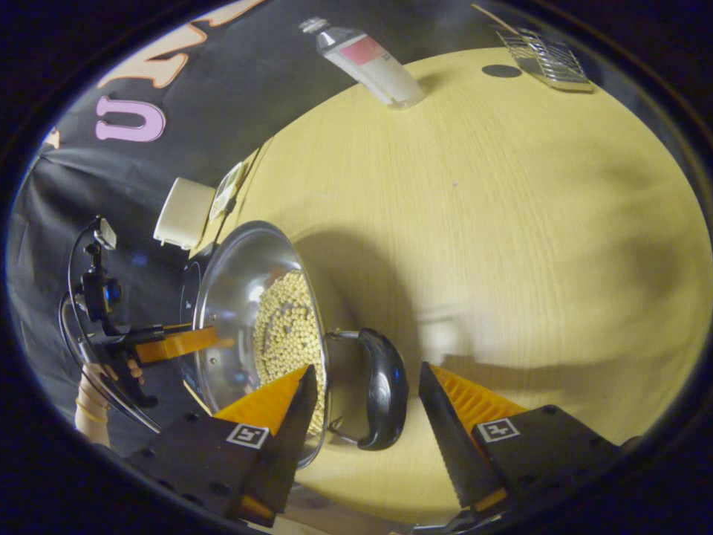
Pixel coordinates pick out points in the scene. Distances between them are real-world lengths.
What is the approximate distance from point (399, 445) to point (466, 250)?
0.192 metres

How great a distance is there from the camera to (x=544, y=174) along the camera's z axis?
0.413 ft

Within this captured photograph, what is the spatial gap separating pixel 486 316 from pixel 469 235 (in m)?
0.067

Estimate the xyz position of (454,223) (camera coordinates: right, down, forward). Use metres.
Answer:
(0.076, -0.039, 0.169)

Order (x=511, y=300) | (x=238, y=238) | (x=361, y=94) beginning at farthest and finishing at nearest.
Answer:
(x=361, y=94) > (x=238, y=238) > (x=511, y=300)

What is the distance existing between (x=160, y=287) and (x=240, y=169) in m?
0.720

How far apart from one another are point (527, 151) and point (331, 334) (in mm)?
218

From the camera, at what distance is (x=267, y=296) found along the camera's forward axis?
0.916 ft

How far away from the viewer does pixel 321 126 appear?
13.88 inches

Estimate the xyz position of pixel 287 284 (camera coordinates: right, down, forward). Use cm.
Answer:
(-8.0, 2.2, 26.4)

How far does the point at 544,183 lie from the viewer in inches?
4.95

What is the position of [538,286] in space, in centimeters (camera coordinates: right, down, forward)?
(11.8, 1.3, 12.0)

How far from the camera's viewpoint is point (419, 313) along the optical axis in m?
0.171

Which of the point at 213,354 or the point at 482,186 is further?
the point at 213,354

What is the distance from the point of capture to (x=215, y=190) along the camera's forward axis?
702 mm

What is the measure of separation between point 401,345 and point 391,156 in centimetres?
21.2

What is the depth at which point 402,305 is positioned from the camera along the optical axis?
182 mm

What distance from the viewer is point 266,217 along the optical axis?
1.226 feet

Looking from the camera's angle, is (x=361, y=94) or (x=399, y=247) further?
(x=361, y=94)

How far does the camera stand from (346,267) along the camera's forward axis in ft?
0.750

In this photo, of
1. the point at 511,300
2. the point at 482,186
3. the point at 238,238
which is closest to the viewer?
the point at 511,300

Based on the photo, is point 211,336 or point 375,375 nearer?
point 375,375

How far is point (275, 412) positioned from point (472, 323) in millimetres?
135
